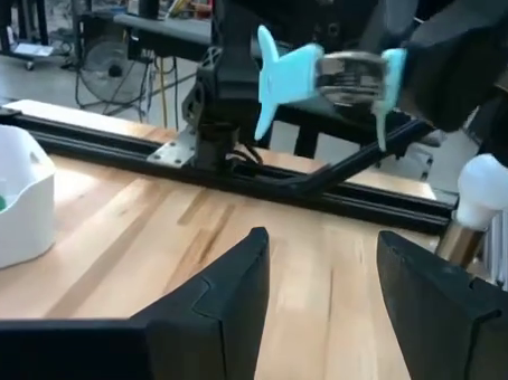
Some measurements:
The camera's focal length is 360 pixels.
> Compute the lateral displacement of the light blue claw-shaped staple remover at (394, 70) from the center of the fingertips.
For the light blue claw-shaped staple remover at (394, 70): 3.0 centimeters to the right.
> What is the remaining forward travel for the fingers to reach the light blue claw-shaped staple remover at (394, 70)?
5.3 centimeters forward.
